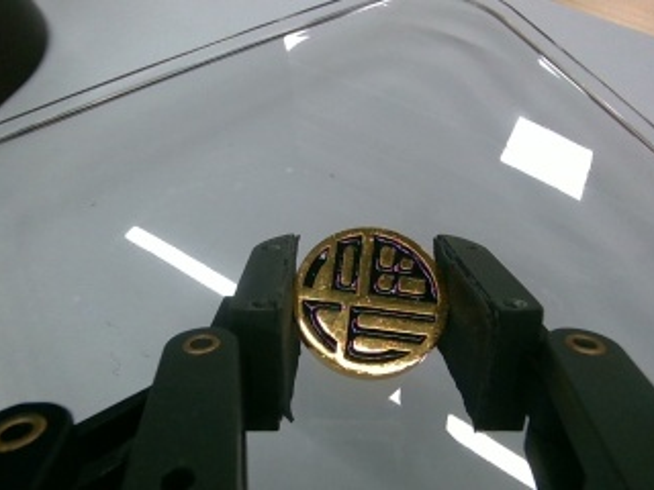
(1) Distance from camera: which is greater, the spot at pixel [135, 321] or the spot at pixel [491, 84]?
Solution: The spot at pixel [491, 84].
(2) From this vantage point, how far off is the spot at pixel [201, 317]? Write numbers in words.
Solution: Fifteen centimetres.
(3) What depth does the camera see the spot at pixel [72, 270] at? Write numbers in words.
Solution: Sixteen centimetres.
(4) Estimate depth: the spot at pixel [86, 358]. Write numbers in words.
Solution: Fifteen centimetres.
